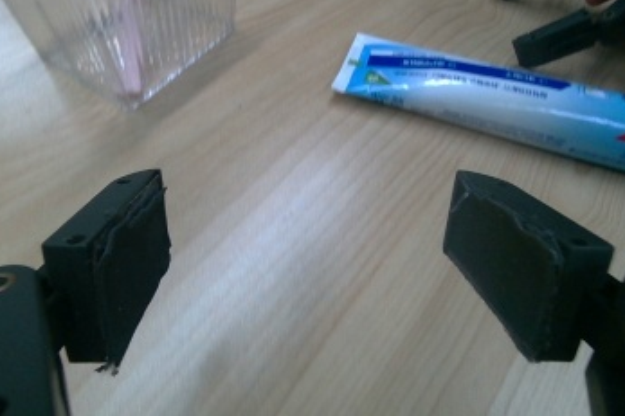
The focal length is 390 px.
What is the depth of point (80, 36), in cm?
18.4
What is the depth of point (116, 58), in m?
0.190
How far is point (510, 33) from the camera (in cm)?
28.3
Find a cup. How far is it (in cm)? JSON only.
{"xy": [123, 31], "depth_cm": 18.4}
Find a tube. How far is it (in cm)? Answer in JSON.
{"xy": [503, 96], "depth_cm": 20.9}
